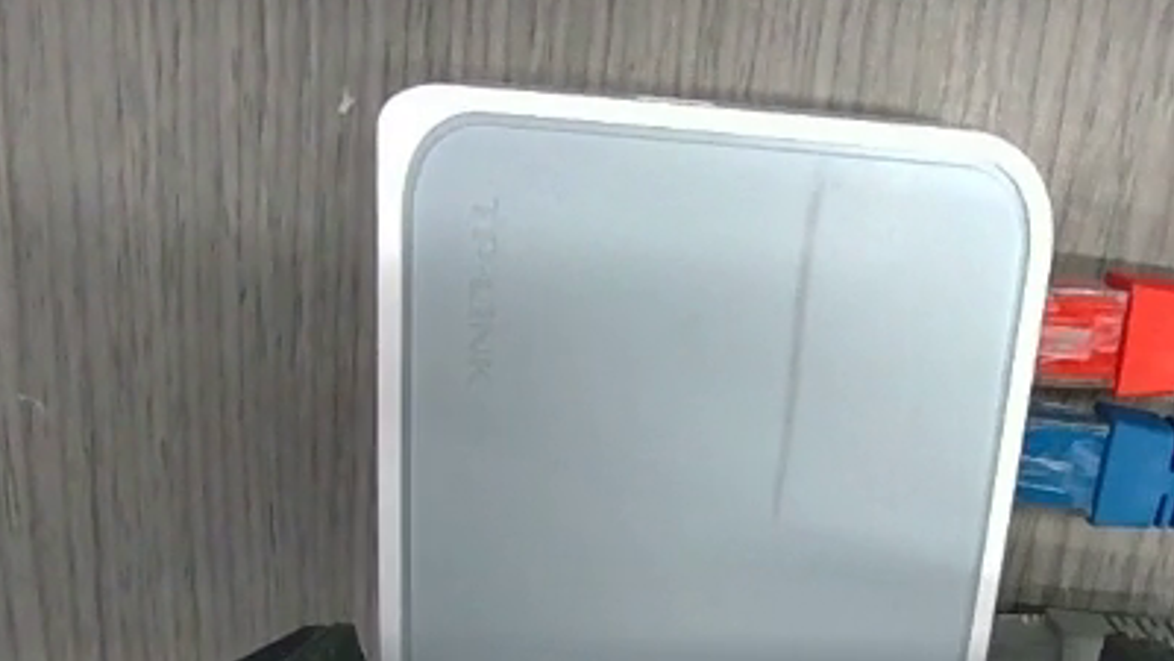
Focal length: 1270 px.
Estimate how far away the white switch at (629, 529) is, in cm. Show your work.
Physical size ≈ 6.9 cm
Edge pixels: (376, 519), (1006, 544)
Size in the image = √((1006 - 376)² + (544 - 519)²) = 630 px
Distance = focal length · physical size / size in the image = 1270 · 6.9 / 630 = 13.9 cm
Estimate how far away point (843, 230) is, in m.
0.13
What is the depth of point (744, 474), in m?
0.14
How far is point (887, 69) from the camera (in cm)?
14.7
